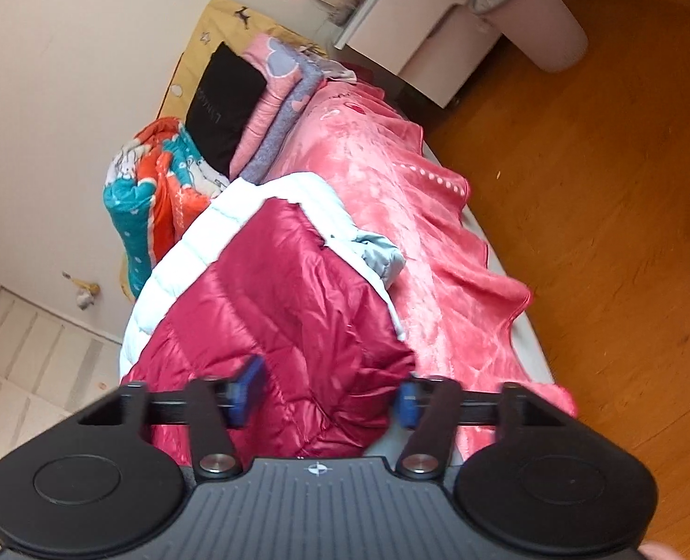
Of the two, the spot at pixel (55, 331) and the spot at pixel (136, 200), which one is farther back? -> the spot at pixel (55, 331)
I need to know: is the spot at pixel (276, 22) over 200 centimetres from the camera? -> no
Need depth of the spot at pixel (609, 317) from the camera. I need it in centimeters. Roughly is fine. Spell it out. -> fifty-four centimetres
the depth at the spot at pixel (581, 162)? I need it in centimeters. Roughly is fine. Spell it out. -> sixty-seven centimetres
How far off is the spot at pixel (199, 177) from whoever took this picture? I need it in centimeters. Roughly is fine. Spell it out. -> one hundred five centimetres
What's the spatial distance between the spot at pixel (581, 162) and the spot at pixel (609, 317)? I need it in centimeters. Roughly is fine. Spell it out. -> thirty-eight centimetres
What's the range from the camera to the spot at pixel (67, 360)? I need it in centimeters. Roughly is fine. Spell it out. -> two hundred eight centimetres
